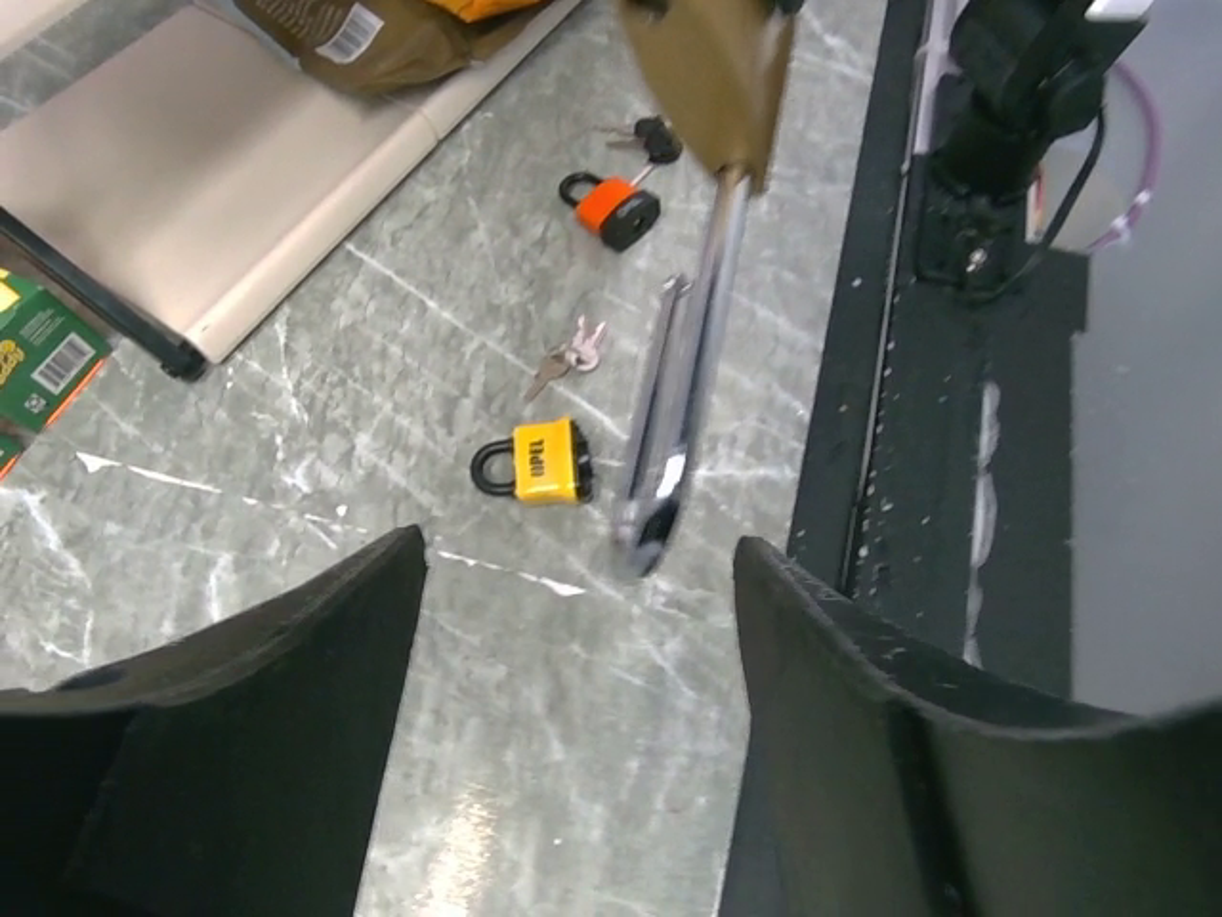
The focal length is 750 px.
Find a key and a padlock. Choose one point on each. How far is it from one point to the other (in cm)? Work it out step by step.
Key: pixel (554, 367), depth ≈ 47.5 cm
Padlock: pixel (554, 467), depth ≈ 41.6 cm
Gap across the image ≈ 6.3 cm
Depth gap = 47.5 - 41.6 = 5.9 cm
Total distance = sqrt(gap across the image^2 + depth gap^2) = sqrt(6.3^2 + 5.9^2) = 8.6 cm
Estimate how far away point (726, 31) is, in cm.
12.3
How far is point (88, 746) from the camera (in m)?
0.054
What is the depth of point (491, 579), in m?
0.419
